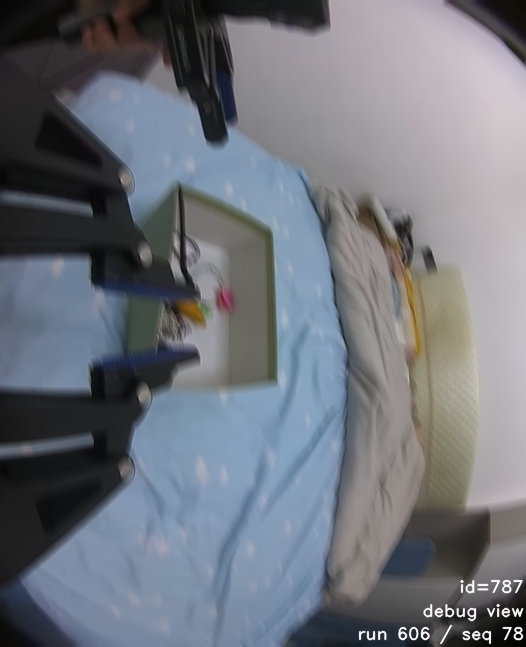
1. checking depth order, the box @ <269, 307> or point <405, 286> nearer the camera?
box @ <269, 307>
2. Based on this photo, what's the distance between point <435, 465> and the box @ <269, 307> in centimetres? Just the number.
174.5
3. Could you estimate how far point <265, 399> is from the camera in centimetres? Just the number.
45.5
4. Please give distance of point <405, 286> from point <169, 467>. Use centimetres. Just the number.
154.8
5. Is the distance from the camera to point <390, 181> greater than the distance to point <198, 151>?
yes
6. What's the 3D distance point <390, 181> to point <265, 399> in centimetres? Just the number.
151.6
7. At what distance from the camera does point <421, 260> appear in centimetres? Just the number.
156.0
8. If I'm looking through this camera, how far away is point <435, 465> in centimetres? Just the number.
113.5
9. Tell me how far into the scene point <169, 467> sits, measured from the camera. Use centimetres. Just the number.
29.8
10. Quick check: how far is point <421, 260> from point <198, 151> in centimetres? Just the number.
179.3
